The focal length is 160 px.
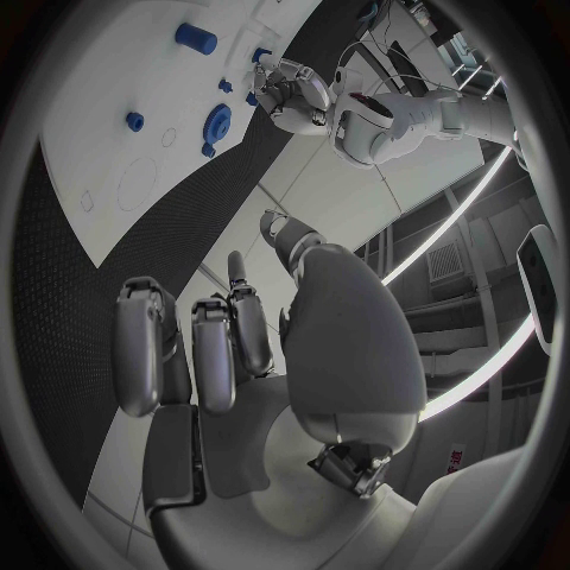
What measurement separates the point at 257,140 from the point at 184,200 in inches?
12.82

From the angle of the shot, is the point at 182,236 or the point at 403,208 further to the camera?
the point at 403,208

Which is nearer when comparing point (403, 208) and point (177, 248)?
point (177, 248)

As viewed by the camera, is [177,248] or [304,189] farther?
[304,189]

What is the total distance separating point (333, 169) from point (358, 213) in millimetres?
409

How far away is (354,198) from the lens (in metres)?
1.346

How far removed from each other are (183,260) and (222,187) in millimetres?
252

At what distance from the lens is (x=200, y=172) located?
0.919 feet

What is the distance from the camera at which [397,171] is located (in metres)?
1.119

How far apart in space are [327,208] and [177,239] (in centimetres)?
139.5

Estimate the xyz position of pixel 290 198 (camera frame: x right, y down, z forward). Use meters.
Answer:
(0.103, -0.683, 1.516)

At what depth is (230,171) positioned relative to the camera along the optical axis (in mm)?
444

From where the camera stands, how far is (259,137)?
45.5cm

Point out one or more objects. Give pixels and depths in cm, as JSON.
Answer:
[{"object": "gear", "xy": [217, 122], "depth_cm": 19.2}]

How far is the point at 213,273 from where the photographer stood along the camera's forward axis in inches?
53.60

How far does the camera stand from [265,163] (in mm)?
825

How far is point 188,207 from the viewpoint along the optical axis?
326 millimetres

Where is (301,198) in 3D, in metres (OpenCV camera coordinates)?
(0.207, -0.673, 1.488)
